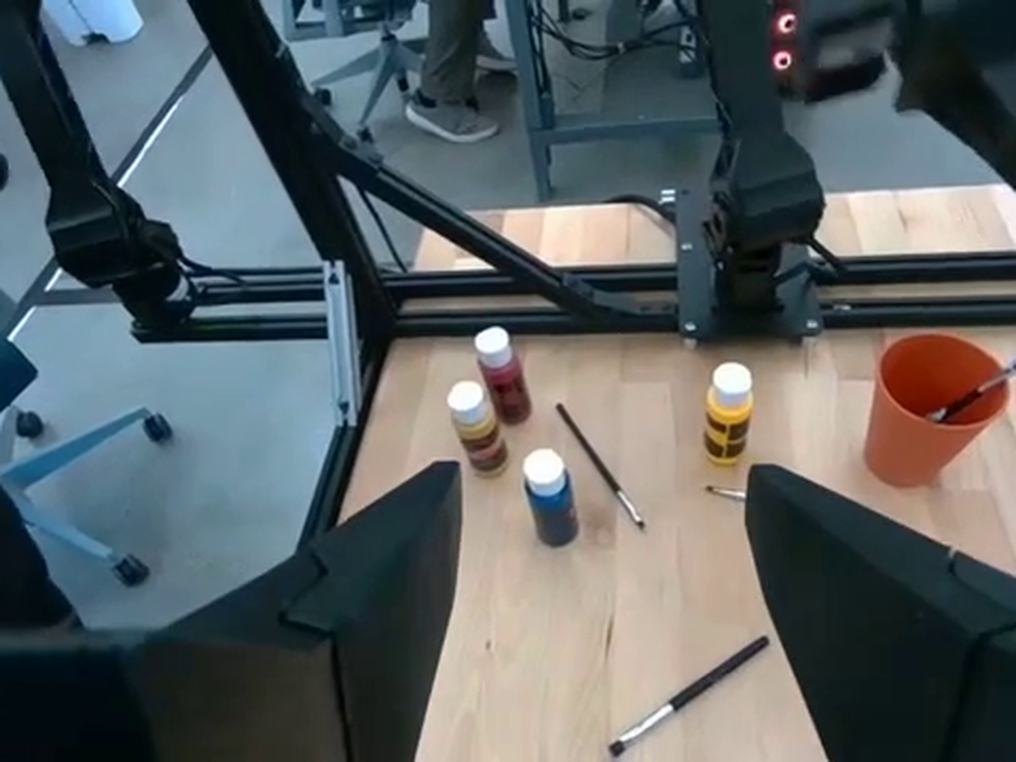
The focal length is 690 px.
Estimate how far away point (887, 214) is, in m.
0.70
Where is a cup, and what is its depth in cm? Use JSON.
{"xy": [934, 363], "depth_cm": 49.1}
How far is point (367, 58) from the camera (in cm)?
264.0
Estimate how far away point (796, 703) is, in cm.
45.1
